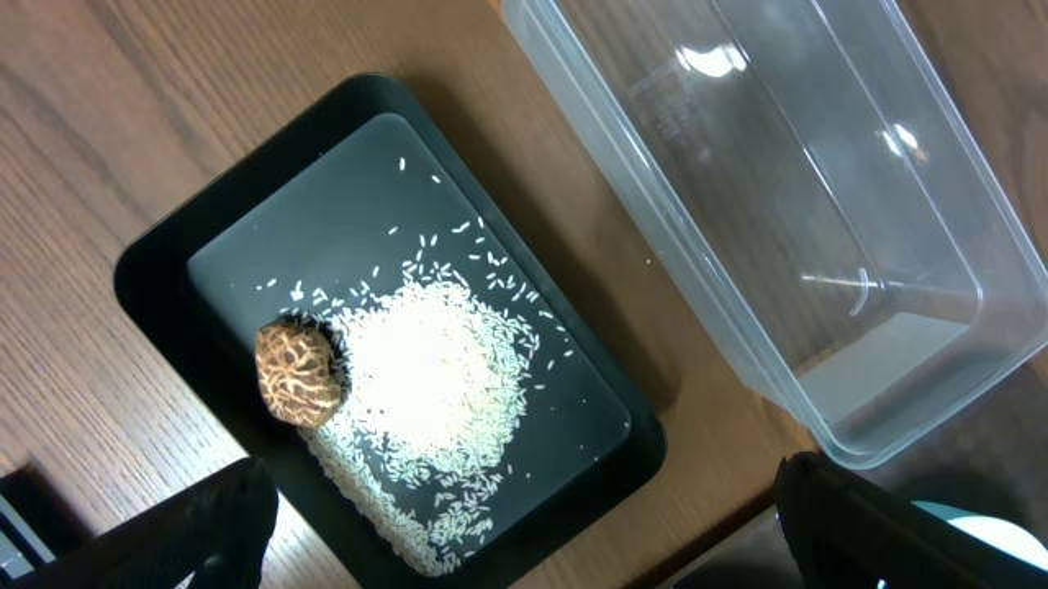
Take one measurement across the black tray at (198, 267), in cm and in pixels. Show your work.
True size ≈ 28.5 cm
Opposite edges: (239, 164), (541, 559)
Size in the image = √((541 - 239)² + (559 - 164)²) = 497 px
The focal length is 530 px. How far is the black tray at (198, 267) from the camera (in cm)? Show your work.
Depth = focal length × true size / size in the image = 530 × 28.5 / 497 = 30.4 cm
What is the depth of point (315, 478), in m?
0.32
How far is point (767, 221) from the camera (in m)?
0.33
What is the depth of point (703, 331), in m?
0.34
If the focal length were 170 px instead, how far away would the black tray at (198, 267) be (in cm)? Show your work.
Depth = focal length × true size / size in the image = 170 × 28.5 / 497 = 9.7 cm
